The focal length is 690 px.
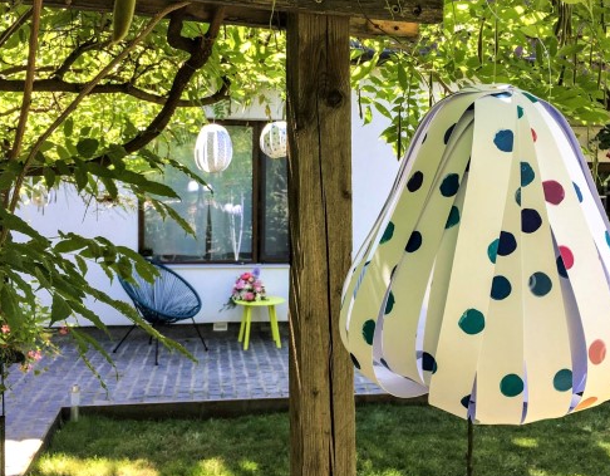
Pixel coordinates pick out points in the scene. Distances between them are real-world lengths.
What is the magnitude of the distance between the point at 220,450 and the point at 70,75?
2.68 meters

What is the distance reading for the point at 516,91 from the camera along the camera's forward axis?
89cm

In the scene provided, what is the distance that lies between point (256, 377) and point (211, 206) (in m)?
2.82

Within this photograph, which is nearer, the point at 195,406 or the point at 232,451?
the point at 232,451

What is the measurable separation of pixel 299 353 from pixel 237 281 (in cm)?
681

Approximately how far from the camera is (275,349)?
302 inches

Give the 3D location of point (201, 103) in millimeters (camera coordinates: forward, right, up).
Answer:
(2115, -318, 413)

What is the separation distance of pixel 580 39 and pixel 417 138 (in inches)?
41.0

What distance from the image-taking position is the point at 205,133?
5.41 m

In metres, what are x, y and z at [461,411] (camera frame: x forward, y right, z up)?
(0.81, 0.18, -0.20)

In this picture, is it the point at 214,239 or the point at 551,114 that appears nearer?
the point at 551,114

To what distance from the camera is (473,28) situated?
7.20ft

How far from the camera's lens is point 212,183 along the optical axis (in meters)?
8.50

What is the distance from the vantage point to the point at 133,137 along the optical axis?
1802mm

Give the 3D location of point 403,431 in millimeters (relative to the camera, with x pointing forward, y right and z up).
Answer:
(4996, 709, -1391)

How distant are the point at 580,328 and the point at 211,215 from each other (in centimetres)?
791

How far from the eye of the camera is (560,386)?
76 cm

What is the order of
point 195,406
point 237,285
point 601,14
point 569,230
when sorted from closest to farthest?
point 569,230, point 601,14, point 195,406, point 237,285

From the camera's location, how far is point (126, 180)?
1.19 m

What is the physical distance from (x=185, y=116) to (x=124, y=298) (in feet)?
17.0

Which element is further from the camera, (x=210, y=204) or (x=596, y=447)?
(x=210, y=204)

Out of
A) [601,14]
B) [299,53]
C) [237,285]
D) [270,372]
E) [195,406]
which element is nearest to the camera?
[299,53]

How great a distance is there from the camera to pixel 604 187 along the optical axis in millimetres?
9224
